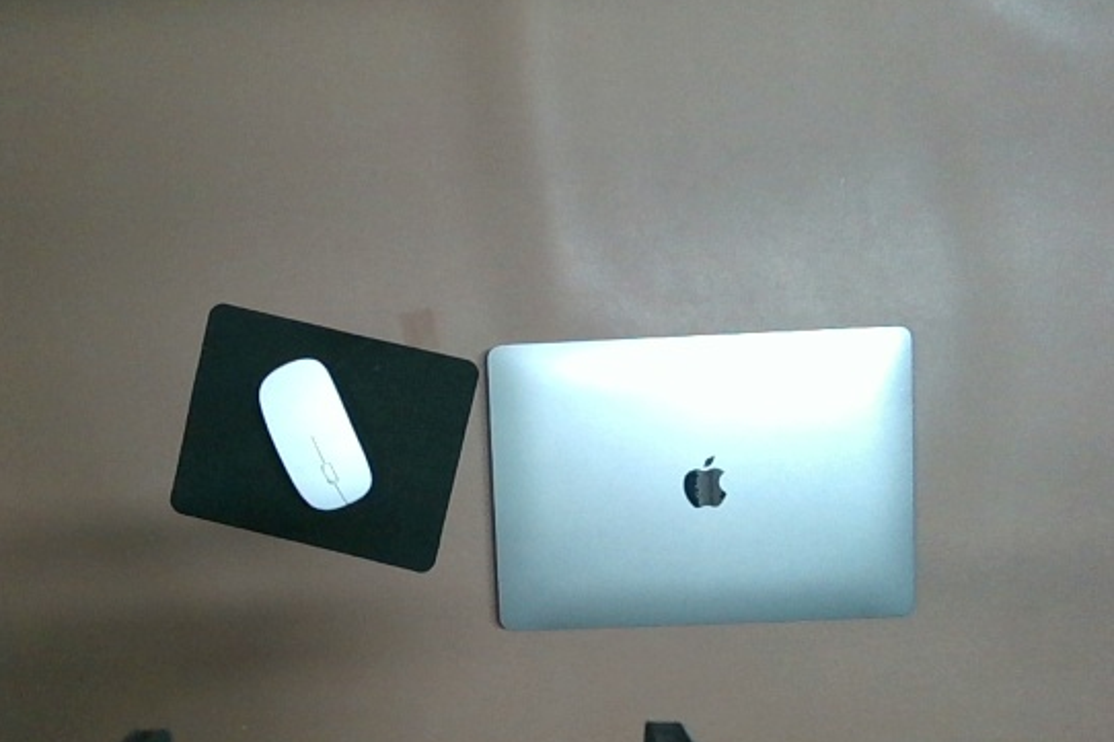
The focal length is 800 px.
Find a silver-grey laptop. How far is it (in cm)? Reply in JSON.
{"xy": [714, 475], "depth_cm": 57.8}
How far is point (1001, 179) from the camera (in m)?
0.56
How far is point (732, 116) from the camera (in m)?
0.57
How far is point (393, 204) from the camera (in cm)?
58.3
